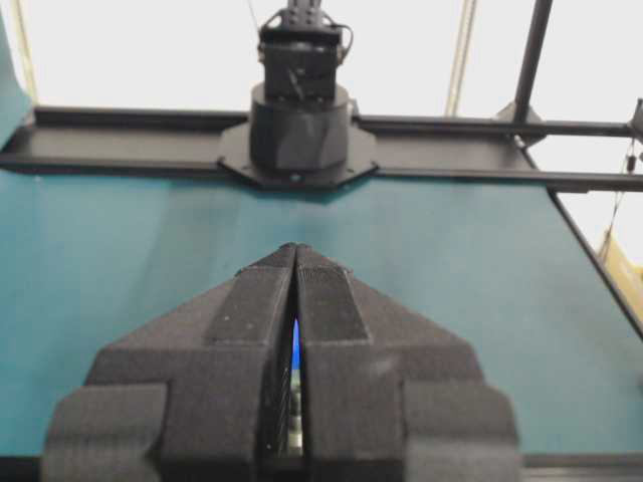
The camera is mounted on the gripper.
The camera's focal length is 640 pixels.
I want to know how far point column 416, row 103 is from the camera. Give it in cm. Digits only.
121.8
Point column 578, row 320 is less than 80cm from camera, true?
yes
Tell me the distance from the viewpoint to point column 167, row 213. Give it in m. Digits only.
0.650
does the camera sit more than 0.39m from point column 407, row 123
yes
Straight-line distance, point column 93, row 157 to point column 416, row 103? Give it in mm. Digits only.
667
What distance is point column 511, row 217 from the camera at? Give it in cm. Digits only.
65.9
